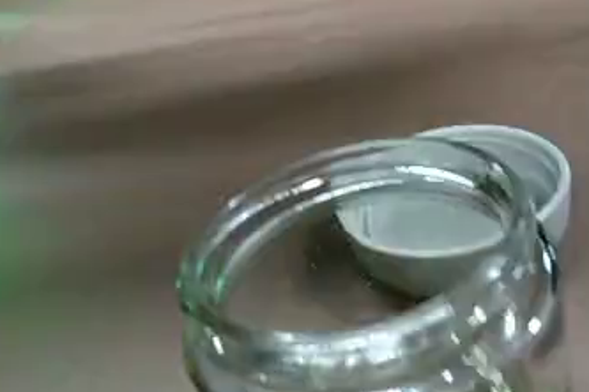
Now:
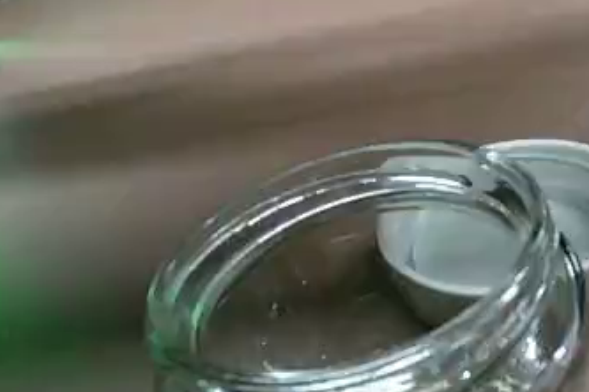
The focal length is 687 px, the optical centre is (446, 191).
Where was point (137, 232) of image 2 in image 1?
[126, 197]
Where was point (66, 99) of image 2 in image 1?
[62, 73]
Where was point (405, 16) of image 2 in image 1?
[386, 3]
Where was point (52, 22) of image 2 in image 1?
out of view
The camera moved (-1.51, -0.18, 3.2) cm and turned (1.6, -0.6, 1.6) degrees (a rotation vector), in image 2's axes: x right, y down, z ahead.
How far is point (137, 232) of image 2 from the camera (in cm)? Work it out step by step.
Match in image 1: (126, 197)
Lens distortion: small
Corrected for the turn = (126, 197) rotated by (-1.6, 0.6, -1.6) degrees = (135, 225)
Disparity in y = 225 − 232 = -7 px, too small to triangulate
Depth ≈ 29.5 cm
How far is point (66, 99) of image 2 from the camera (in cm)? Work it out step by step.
Match in image 1: (62, 73)
Lens distortion: small
Corrected for the turn = (62, 73) rotated by (-1.6, 0.6, -1.6) degrees = (70, 104)
Disparity in y = 104 − 99 = 5 px, too small to triangulate
Depth ≈ 48.7 cm
